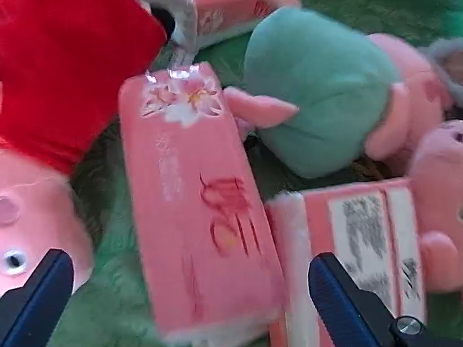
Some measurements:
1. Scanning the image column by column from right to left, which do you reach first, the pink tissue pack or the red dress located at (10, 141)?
the pink tissue pack
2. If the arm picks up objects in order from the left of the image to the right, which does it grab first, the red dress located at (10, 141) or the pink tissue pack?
the red dress
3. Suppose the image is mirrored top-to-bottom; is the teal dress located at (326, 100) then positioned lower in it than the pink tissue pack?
yes
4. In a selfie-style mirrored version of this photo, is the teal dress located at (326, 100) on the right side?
no
